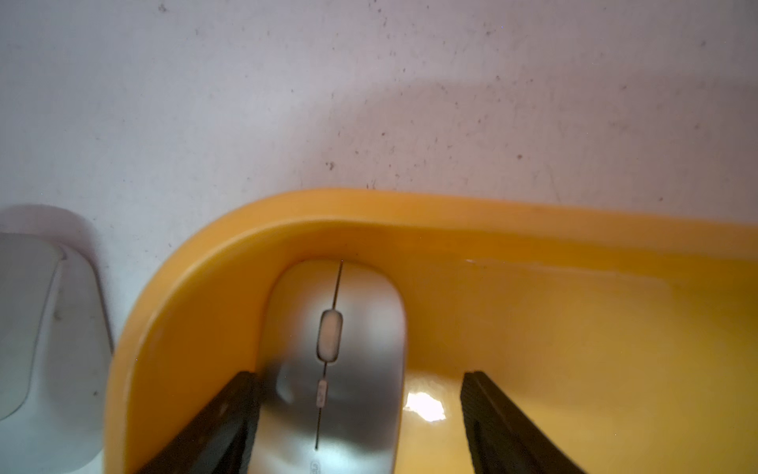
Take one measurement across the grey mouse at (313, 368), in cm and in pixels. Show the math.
Physical size ≈ 5.6 cm
Edge pixels: (256, 364), (403, 375)
Size in pixels = √((403 - 256)² + (375 - 364)²) = 147 px
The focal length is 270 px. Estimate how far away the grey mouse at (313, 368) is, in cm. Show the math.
Depth = focal length × physical size / size in pixels = 270 × 5.6 / 147 = 10.3 cm
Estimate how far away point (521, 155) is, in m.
0.11
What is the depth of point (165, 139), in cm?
12.2
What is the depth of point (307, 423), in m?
0.10
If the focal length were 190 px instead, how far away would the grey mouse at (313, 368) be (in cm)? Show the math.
Depth = focal length × physical size / size in pixels = 190 × 5.6 / 147 = 7.2 cm
